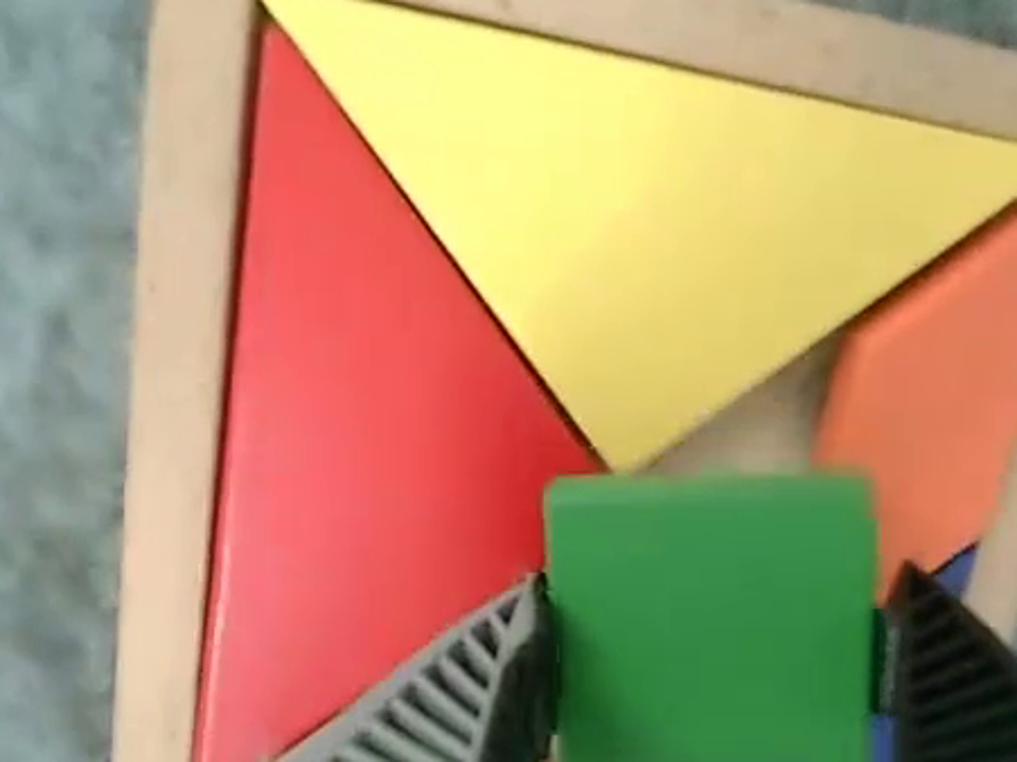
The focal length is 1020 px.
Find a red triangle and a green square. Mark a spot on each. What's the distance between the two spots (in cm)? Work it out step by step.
Red triangle: pixel (398, 442), depth ≈ 13.7 cm
Green square: pixel (713, 600), depth ≈ 12.5 cm
Gap across the image ≈ 4.6 cm
Depth gap = 13.7 - 12.5 = 1.2 cm
Straight-line distance = sqrt(gap across the image^2 + depth gap^2) = sqrt(4.6^2 + 1.2^2) = 4.8 cm
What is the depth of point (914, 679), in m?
0.10
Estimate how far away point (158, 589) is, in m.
0.14
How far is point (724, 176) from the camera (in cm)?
13.2
